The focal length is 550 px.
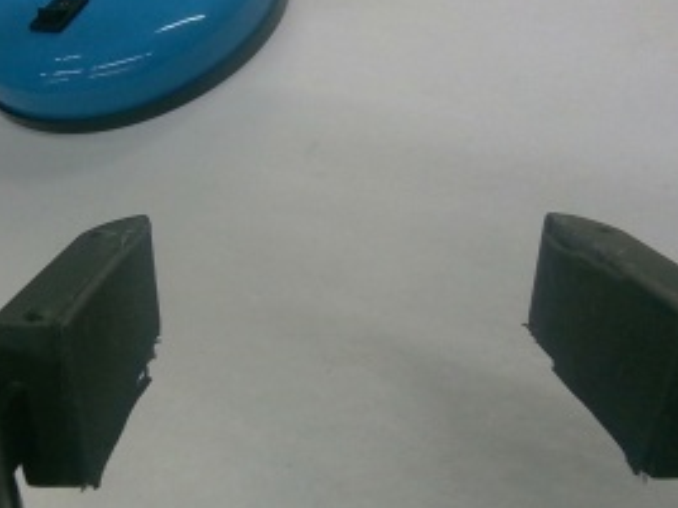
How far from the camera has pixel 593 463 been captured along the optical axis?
122 millimetres

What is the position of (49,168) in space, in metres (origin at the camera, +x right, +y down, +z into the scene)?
(-0.107, -0.032, 0.196)

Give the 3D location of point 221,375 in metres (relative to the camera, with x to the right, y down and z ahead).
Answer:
(-0.031, 0.032, 0.143)

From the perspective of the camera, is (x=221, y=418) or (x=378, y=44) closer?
(x=221, y=418)

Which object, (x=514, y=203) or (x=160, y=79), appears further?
(x=160, y=79)

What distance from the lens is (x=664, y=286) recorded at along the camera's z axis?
76 mm

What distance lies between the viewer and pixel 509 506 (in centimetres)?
12.0

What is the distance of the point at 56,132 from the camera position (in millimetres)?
205

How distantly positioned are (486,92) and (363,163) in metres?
0.050

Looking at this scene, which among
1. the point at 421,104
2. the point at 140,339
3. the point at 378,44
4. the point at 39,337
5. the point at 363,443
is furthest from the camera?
the point at 378,44

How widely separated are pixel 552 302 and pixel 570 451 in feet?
0.159

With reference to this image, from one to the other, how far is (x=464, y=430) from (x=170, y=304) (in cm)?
8.7

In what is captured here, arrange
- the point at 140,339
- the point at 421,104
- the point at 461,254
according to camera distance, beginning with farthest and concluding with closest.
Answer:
the point at 421,104, the point at 461,254, the point at 140,339

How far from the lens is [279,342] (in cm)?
14.7

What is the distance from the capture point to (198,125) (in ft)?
0.645

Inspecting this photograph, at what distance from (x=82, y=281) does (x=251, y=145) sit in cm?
12.1

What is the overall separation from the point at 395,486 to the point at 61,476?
0.252ft

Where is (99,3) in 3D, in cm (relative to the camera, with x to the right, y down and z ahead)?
(-9.1, -9.6, 20.4)

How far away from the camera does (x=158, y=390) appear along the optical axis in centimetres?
14.3

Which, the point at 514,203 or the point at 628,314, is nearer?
the point at 628,314

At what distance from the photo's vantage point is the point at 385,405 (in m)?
0.134

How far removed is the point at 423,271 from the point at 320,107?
0.248 ft

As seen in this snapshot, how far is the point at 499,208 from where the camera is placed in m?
0.161
